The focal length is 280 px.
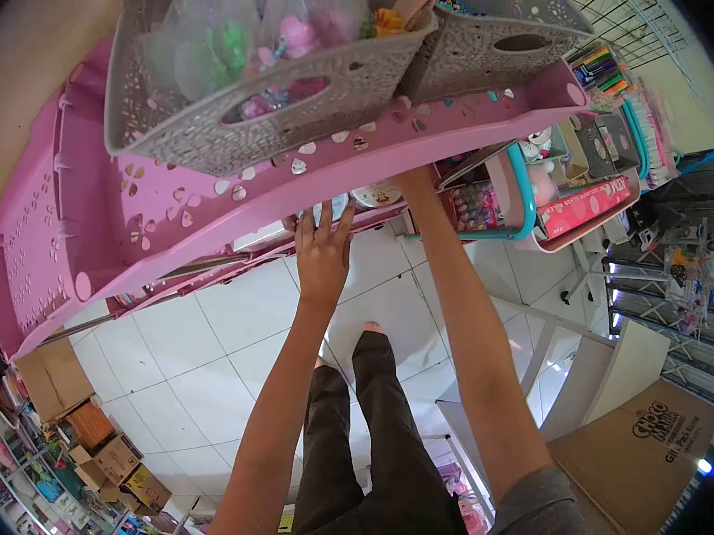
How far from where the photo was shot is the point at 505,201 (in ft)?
1.060

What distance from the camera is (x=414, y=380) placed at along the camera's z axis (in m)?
0.891

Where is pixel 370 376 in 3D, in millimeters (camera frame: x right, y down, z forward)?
(46, 343, 820)

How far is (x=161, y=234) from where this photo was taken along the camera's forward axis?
0.422ft

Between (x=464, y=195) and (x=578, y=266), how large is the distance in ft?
3.150

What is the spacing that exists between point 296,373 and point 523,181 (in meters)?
0.333

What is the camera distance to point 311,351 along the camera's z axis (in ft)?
0.996

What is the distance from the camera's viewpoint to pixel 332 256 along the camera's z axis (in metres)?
0.333

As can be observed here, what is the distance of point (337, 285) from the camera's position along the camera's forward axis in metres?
0.332

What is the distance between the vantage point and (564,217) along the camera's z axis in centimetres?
30.2

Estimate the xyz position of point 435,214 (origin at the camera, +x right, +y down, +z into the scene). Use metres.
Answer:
(0.076, -0.051, 0.256)

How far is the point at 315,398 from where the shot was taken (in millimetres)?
855

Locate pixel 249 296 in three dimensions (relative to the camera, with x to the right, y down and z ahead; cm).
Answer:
(-51.9, 14.3, 125.6)

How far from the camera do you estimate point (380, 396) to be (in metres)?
0.683
